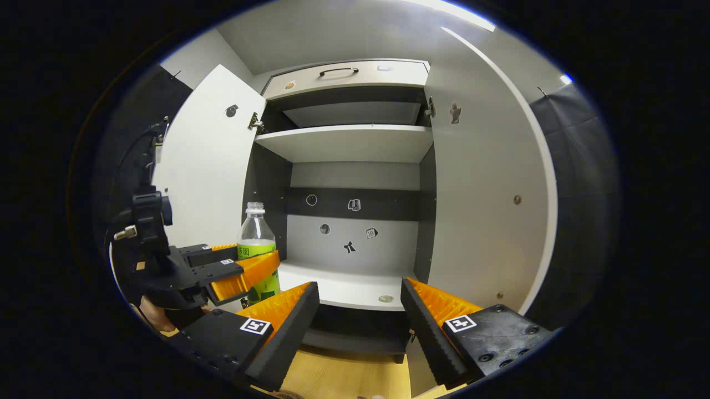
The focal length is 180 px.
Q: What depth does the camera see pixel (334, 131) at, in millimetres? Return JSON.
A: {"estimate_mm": 394}
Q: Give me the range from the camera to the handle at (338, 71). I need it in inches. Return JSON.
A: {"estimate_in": 15.4}
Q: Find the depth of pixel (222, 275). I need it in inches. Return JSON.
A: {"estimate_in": 4.5}
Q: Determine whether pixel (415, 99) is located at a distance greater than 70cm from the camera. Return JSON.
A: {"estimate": false}
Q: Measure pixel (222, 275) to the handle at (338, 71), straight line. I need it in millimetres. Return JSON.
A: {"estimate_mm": 600}
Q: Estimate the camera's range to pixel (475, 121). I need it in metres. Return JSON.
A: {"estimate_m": 0.159}
